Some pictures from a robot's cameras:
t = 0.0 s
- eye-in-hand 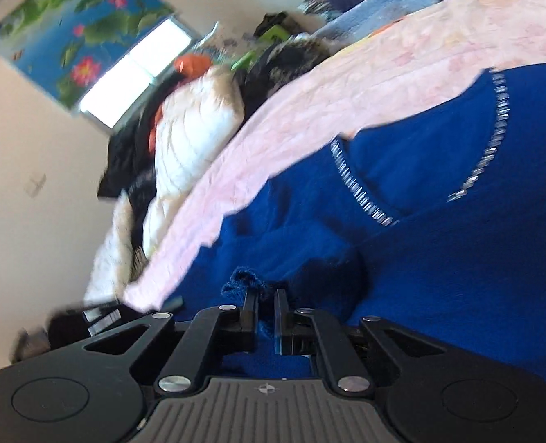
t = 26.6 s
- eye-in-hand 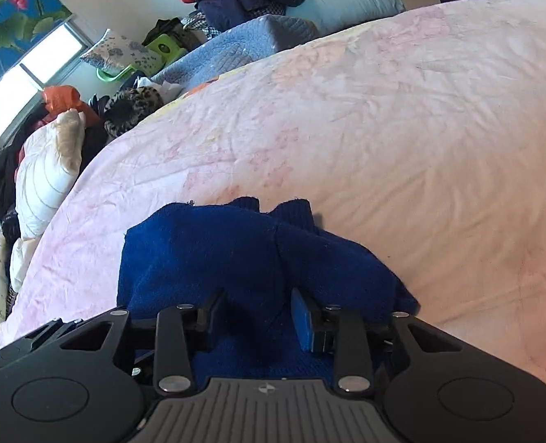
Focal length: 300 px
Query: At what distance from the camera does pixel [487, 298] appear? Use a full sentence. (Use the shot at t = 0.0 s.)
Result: Along the camera's viewing axis, pixel [487, 298] is 11.5 centimeters out.
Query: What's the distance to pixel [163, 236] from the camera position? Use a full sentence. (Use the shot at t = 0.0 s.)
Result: The camera sees pixel [163, 236] at a depth of 70.2 centimeters.
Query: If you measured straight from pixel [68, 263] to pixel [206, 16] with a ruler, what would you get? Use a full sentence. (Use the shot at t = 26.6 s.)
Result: Pixel [68, 263] and pixel [206, 16] are 133.3 centimeters apart.
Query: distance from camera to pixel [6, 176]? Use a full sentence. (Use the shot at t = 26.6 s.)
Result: From the lens, pixel [6, 176] is about 72.6 centimeters away.
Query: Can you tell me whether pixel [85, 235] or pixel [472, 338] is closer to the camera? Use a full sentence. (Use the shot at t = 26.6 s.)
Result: Of pixel [85, 235] and pixel [472, 338], the camera is closer to pixel [472, 338].
